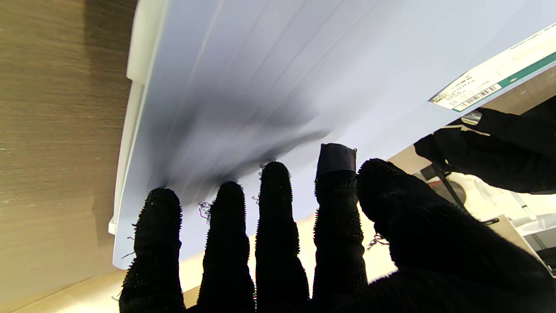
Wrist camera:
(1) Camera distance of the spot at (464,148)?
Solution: About 0.229 metres
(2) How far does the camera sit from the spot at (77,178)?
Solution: About 0.128 metres
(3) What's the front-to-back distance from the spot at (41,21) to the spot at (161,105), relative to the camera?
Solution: About 0.028 metres
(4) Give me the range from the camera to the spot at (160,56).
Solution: About 0.074 metres
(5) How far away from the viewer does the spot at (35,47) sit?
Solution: About 0.068 metres
